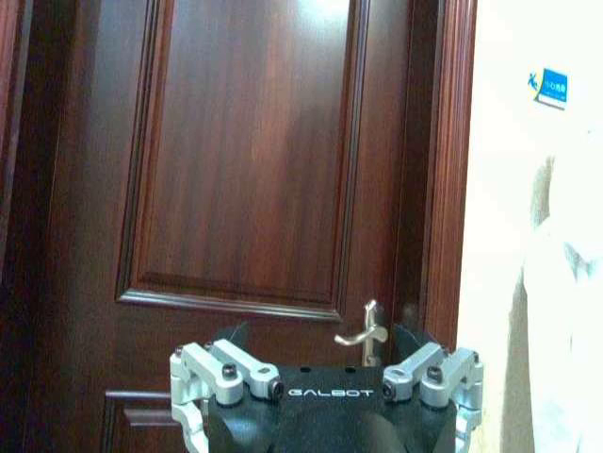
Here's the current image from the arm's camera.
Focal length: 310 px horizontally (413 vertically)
Could you check if the spot at (47, 32) is closer to the camera than 20 cm?
A) Yes
B) No
B)
Estimate the camera's range to the spot at (13, 101).
A) 75.8 cm
B) 130.1 cm
C) 44.2 cm
C)
Has the spot at (61, 356) got more than 30 cm of space between it and the camera?
A) No
B) Yes
B)
Please tell me the depth of the spot at (163, 62) as seen from the camera.
A) 38.5 cm
B) 59.2 cm
B)
Check whether the distance from the camera to the spot at (280, 198) exceeds 28 cm.
A) Yes
B) No
A)
What's the z-distance of the spot at (149, 148) from the camera?
A) 58.1 cm
B) 248.9 cm
C) 120.3 cm
D) 515.3 cm
A)
